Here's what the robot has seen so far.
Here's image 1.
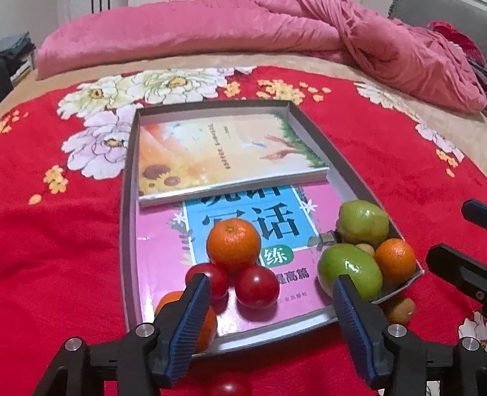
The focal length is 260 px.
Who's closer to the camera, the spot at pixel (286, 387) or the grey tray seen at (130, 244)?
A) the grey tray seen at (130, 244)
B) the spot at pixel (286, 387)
B)
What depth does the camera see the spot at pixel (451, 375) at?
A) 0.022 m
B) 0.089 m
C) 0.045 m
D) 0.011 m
C)
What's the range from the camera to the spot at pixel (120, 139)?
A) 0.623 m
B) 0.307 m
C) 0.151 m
B)
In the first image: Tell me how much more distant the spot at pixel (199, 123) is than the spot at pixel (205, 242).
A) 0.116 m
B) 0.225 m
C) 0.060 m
A)
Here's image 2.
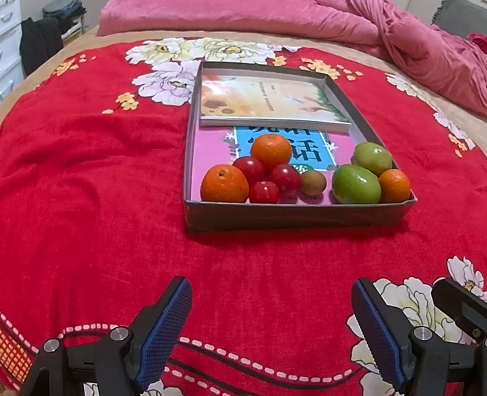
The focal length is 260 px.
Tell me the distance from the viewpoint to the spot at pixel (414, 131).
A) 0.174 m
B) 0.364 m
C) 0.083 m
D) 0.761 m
B)
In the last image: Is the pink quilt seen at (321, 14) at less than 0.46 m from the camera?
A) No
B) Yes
A)
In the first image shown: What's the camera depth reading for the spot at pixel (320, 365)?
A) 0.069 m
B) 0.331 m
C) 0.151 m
C)
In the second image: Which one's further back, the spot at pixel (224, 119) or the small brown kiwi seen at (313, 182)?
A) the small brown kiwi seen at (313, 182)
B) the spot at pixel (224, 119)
B)
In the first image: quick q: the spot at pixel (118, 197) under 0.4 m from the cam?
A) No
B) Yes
B)
